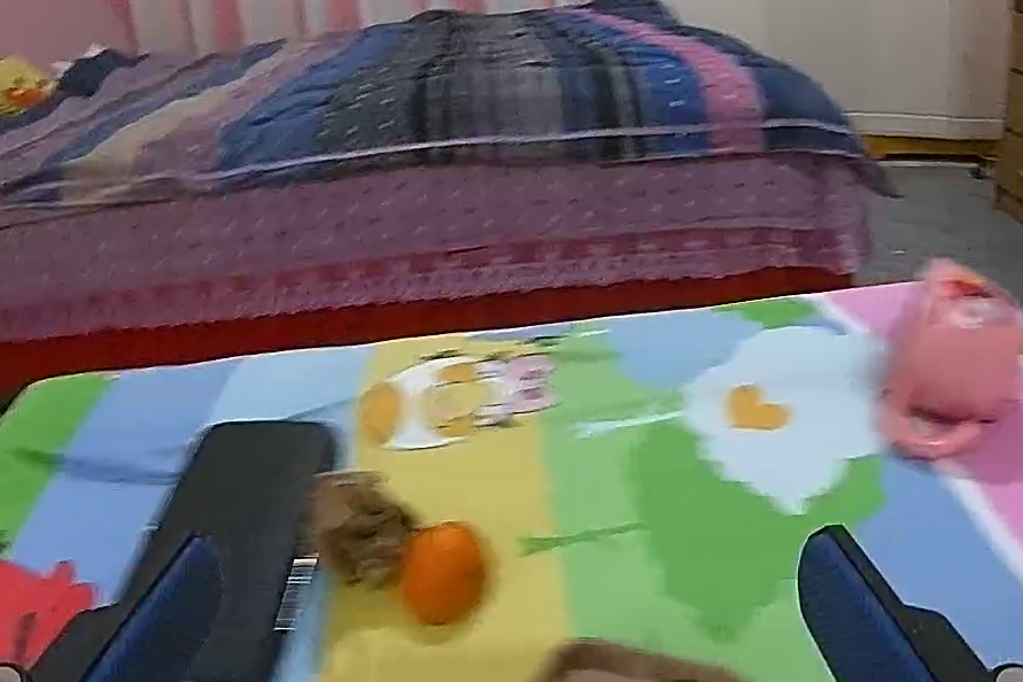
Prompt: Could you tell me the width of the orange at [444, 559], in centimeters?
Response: 3.3cm

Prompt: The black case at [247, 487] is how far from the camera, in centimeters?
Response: The camera is 31.0cm from the black case at [247, 487].

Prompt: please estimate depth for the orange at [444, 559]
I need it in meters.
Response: I'd say 0.260m.

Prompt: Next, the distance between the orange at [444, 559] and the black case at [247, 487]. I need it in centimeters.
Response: It's about 11.0cm.

